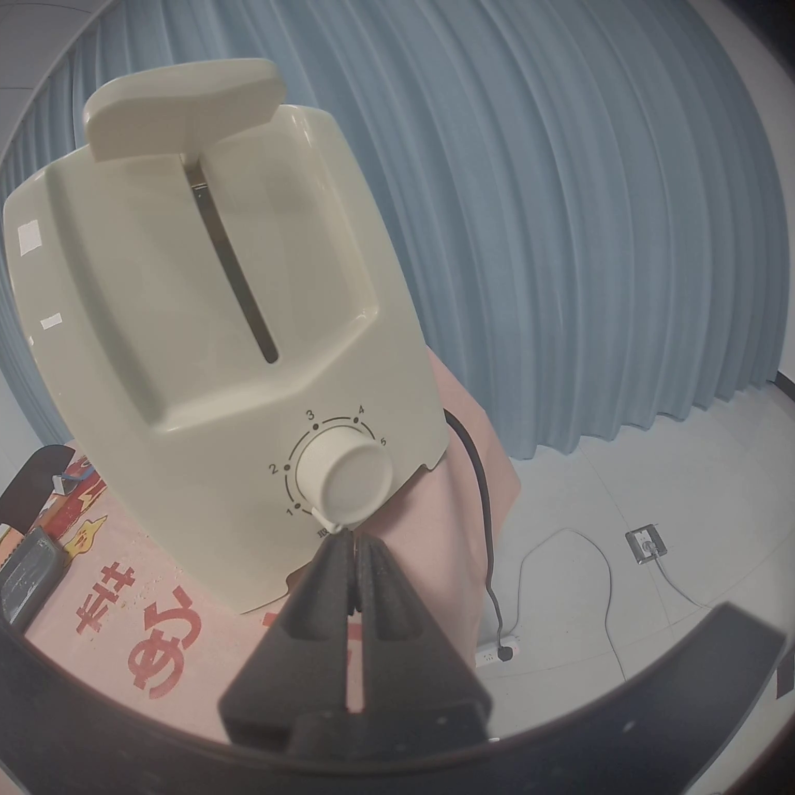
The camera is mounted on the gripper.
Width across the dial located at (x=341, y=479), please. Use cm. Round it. About 3 cm across.
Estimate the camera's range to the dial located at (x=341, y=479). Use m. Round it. 0.08 m.
